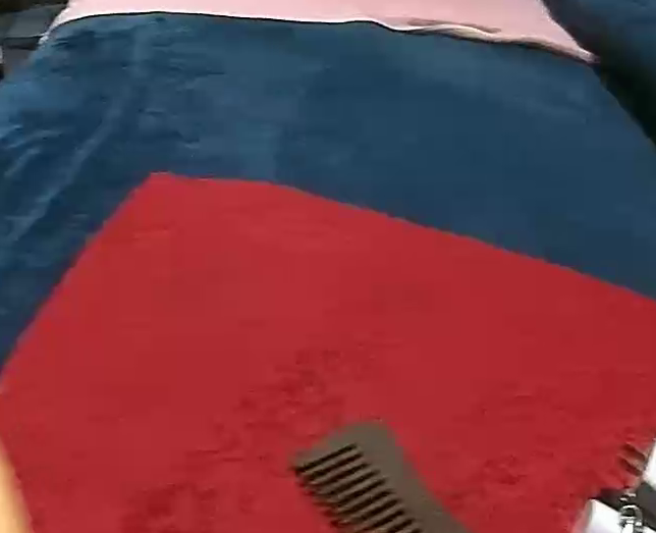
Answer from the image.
Which is closer to the camera if you compare point (190, 45) and point (157, 105)?
Answer:
point (157, 105)
How much distance separates the camera from point (9, 330)?
Answer:
28.2 centimeters
Judge whether point (586, 78) lies more than 50 centimeters away from the camera.
Answer:
yep
Point (576, 220) closer than point (277, 253)?
Answer:
nope
Not the pixel distance, the real one: how far is point (157, 105) from point (586, 78)?
Answer:
65.8 centimeters
I need the actual distance from point (277, 253) to point (9, 330), not the on-screen one.
Answer:
16.2 centimeters
Estimate the distance between the camera and point (545, 4).
Answer:
116.2 centimeters
